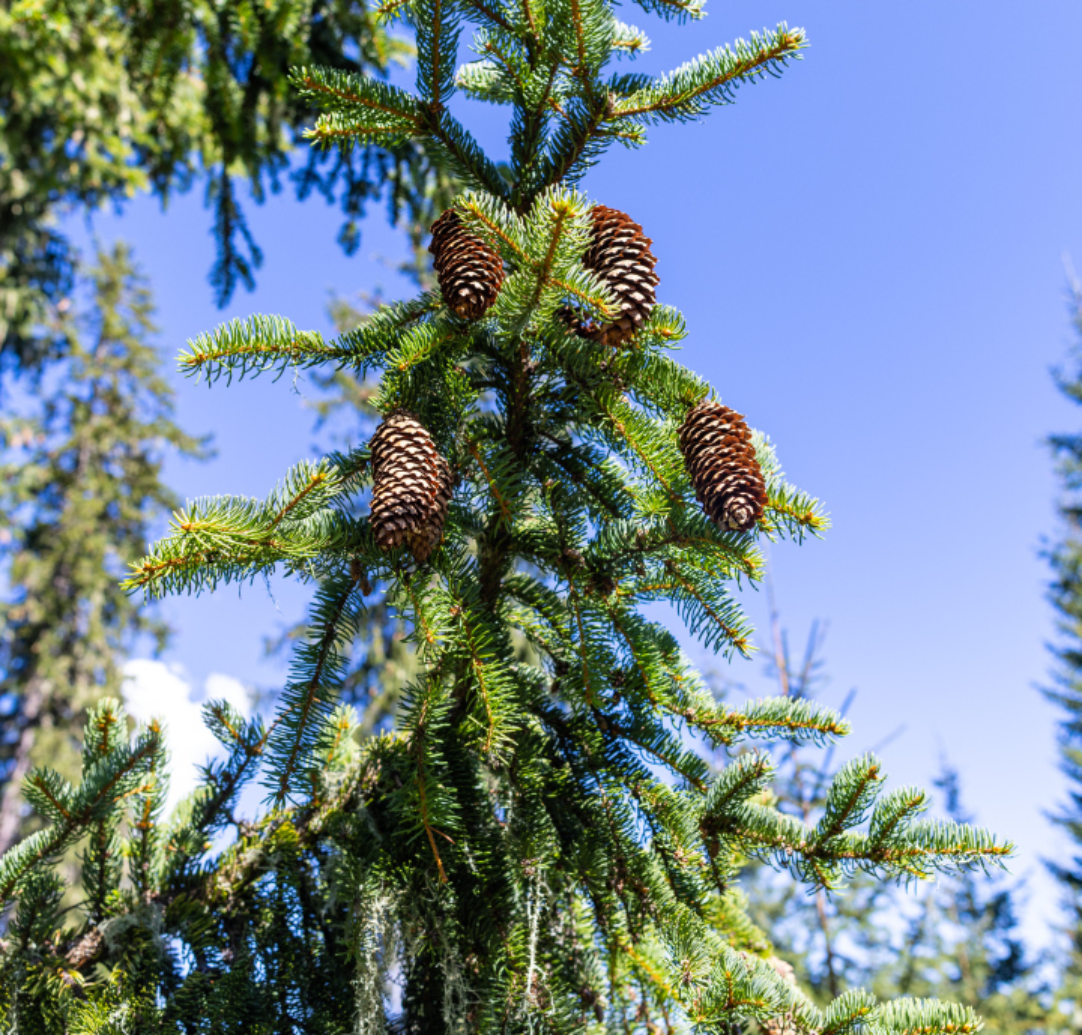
Q1. Does the pine cone at pixel 408,485 measure less than 3 centimetres from side to side? Return a boolean.
A1. false

Q2. Let me know the length of the pine cone at pixel 408,485.
A2. around 10.5 centimetres

Q3. Work out how far the pine cone at pixel 408,485 is from the camera's viewpoint.
A3. around 65.0 centimetres

